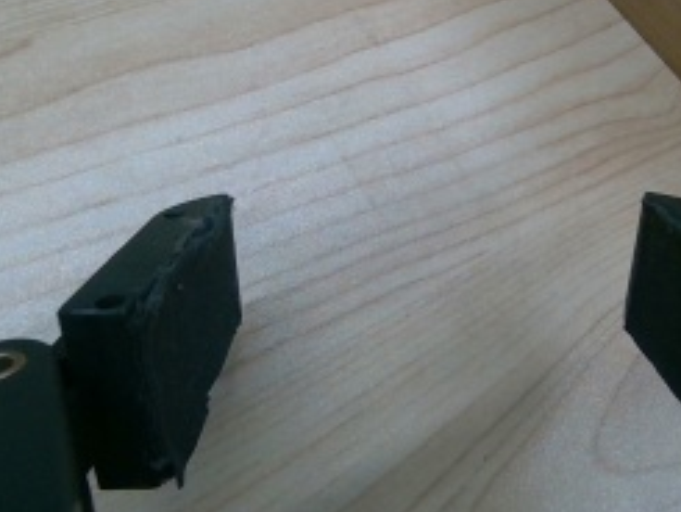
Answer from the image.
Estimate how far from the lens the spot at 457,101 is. 13.5 cm.
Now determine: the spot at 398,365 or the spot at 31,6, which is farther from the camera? The spot at 31,6.
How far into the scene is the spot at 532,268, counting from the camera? 11.9 cm.
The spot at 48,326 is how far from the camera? 10.8 cm.
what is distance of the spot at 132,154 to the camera 12.3 cm.
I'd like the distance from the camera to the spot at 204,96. 13.0 cm.
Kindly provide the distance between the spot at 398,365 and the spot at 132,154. 6.7 cm.
